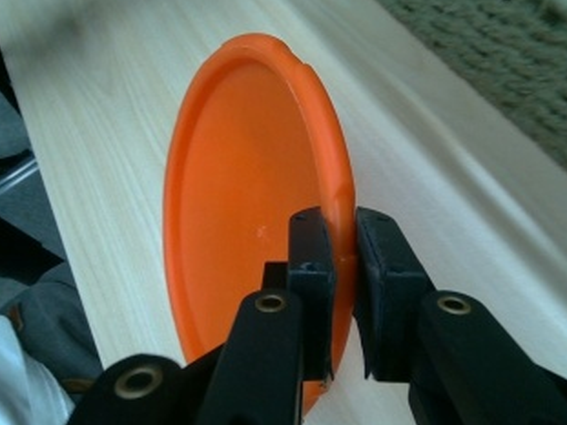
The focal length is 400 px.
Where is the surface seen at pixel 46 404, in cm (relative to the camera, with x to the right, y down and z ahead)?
(-17.2, 13.9, 29.4)

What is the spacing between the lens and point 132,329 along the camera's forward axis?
8.71 inches

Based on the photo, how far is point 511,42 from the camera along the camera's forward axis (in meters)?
0.17

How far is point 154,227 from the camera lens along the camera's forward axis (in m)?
0.24

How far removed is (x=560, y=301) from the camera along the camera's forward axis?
0.16 metres

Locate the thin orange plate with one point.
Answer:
(248, 210)

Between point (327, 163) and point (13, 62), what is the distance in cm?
35.7

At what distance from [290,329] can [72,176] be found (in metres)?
0.26

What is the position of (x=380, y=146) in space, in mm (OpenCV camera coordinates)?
(52, -36, 213)

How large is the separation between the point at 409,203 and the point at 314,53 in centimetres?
11.6

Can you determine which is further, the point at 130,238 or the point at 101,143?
the point at 101,143

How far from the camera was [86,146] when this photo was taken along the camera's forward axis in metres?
0.28

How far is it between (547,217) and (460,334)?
0.15 meters

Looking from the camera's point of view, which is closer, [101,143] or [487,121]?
[487,121]

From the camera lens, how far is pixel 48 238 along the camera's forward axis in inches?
46.47

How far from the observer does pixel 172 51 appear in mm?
287

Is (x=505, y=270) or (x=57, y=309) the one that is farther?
(x=57, y=309)

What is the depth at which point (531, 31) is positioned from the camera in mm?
178
